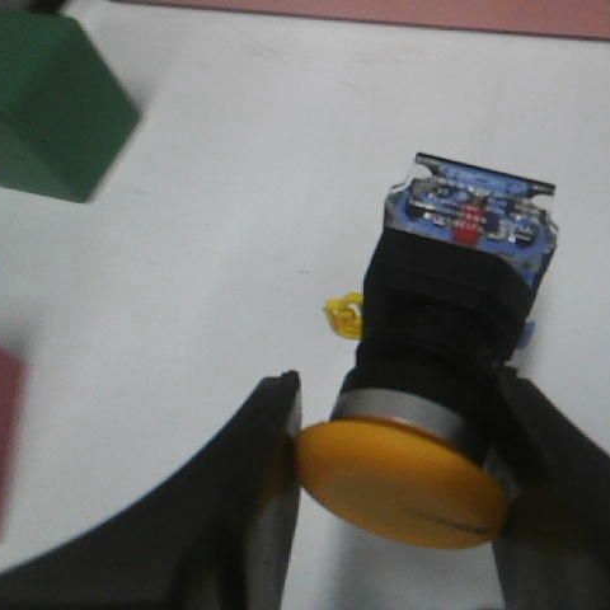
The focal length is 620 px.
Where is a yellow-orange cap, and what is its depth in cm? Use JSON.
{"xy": [390, 479], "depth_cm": 9.5}
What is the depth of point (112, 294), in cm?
23.6
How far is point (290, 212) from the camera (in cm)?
24.4
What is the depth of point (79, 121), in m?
0.242
